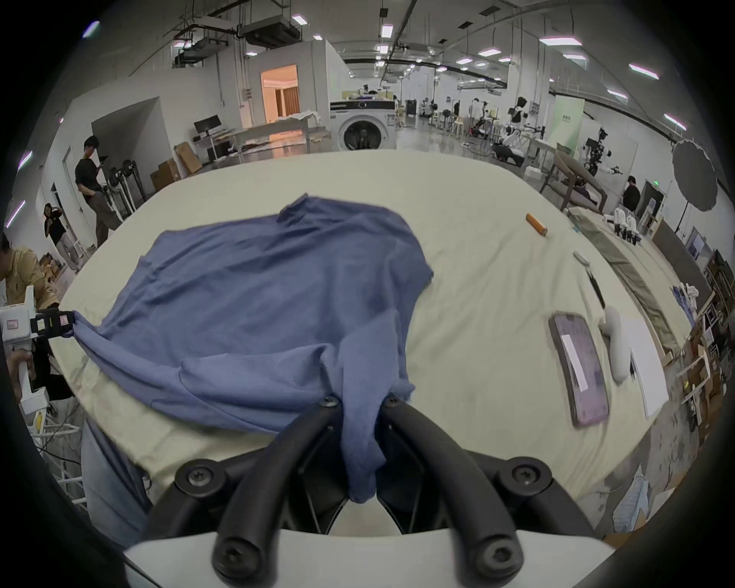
Using depth, how far is the spot at pixel (212, 253) from the spot at pixel (482, 366)? About 0.471 metres.
Given the spot at pixel (484, 418) and the spot at pixel (482, 366), return the one farther from the camera. The spot at pixel (482, 366).
Of the two, the spot at pixel (212, 253) and the spot at pixel (377, 143), which one is farther back? The spot at pixel (377, 143).
Measure the straight-line distance from the spot at pixel (192, 395) to the spot at pixel (307, 190). About 0.535 metres.
